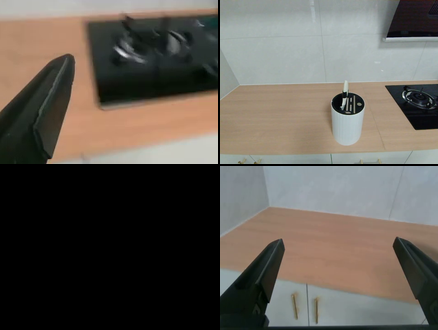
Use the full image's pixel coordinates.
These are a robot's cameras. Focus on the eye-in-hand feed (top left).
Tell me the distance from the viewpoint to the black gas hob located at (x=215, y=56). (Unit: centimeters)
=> 68.7
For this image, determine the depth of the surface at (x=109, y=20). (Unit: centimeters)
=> 87.6
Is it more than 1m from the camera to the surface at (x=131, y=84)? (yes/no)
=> no
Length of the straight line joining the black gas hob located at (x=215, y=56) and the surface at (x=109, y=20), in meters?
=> 0.364
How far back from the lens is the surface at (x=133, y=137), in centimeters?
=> 50.1
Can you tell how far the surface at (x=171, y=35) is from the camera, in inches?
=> 29.8
